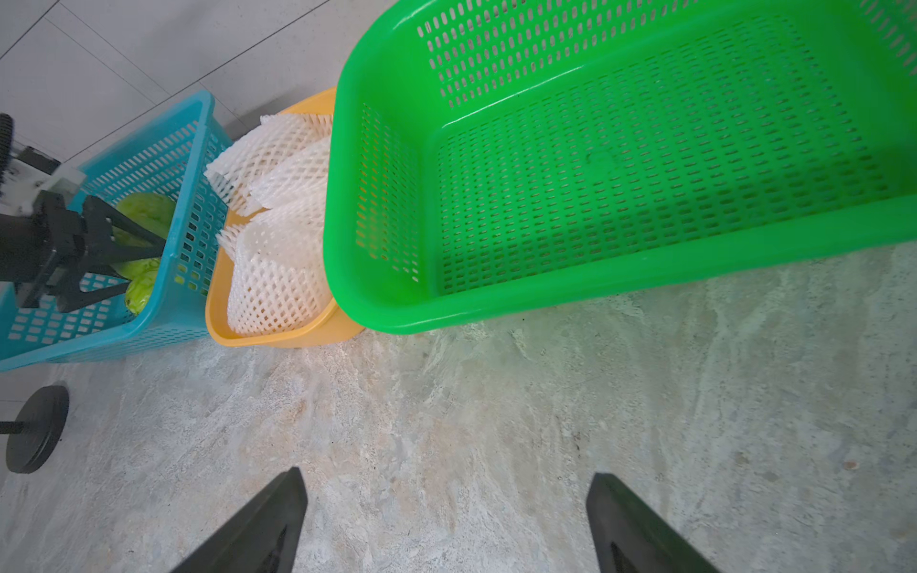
the large green basket at (595, 292) lateral offset from jaws: Right 2.7 inches
the large green basket at (595, 292) along-axis offset from the fingertips: 2.9 inches
Cam view up-or-down from the gripper axis for the large green basket at (595, 292): Up
